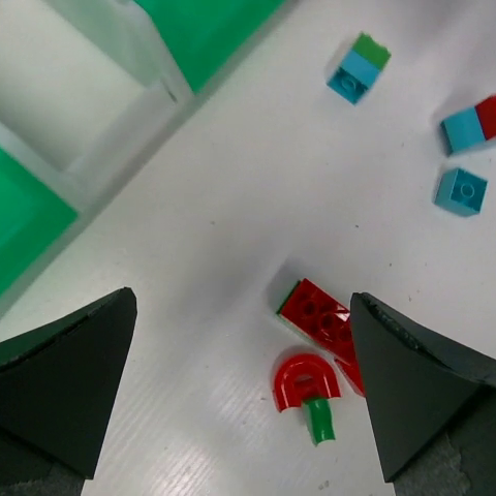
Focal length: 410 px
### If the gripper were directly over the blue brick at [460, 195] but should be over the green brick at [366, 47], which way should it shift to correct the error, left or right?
Left.

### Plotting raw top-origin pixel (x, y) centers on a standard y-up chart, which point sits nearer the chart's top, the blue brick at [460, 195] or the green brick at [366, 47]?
The blue brick.

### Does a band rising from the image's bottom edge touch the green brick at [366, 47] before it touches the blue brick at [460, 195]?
No.

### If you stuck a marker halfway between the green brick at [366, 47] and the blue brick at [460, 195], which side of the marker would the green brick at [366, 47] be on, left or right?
Left.

